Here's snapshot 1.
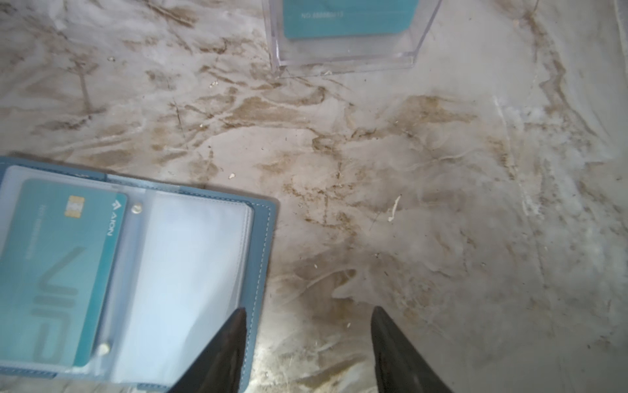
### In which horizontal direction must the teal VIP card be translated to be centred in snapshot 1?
right

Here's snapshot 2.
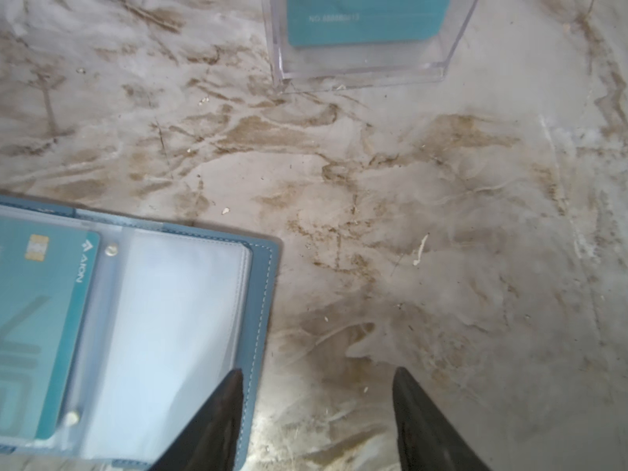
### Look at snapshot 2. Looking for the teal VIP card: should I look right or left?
left

